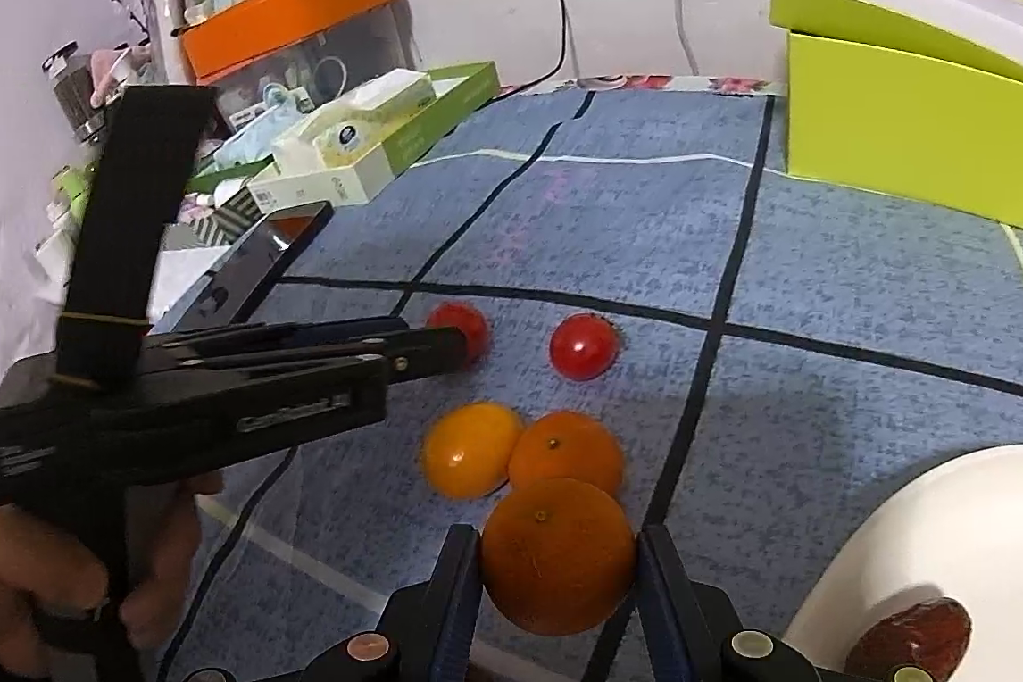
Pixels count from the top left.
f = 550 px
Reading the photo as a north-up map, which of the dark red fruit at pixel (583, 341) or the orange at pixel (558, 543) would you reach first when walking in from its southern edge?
The orange.
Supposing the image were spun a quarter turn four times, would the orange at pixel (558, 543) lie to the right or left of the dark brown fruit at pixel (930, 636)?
Left.
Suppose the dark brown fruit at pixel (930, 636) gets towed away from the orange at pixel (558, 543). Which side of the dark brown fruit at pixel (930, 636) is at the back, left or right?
Left.
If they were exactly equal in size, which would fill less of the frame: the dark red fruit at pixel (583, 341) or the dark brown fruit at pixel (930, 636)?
The dark red fruit.
